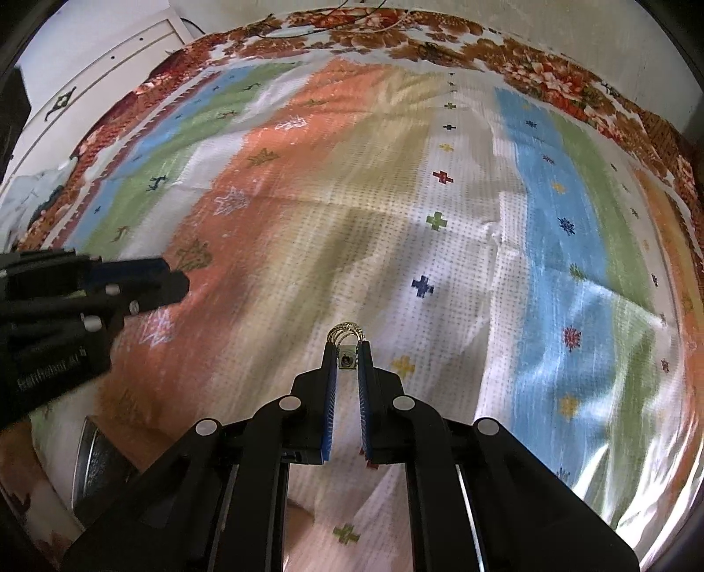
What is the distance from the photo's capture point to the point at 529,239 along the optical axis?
0.197 m

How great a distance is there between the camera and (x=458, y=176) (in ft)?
0.749

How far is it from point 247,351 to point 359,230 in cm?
12.3

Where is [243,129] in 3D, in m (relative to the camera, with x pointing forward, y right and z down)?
(0.294, -0.142, -0.212)

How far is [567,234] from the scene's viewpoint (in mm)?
200

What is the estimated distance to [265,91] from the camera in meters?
0.346

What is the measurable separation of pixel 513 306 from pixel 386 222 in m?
0.119

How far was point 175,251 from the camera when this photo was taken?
213mm

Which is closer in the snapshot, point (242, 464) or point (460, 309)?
point (242, 464)

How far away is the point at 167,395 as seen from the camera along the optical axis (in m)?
0.159

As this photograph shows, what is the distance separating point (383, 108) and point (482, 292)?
27.5 cm

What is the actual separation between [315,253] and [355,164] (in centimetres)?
10.6

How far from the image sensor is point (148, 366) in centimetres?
16.7

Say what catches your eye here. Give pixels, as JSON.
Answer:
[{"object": "white cabinet", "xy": [110, 66]}]

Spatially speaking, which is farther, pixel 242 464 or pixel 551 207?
pixel 551 207

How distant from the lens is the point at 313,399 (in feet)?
0.268

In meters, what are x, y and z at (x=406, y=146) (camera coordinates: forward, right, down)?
(0.255, 0.059, -0.150)

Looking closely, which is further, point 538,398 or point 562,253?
point 562,253
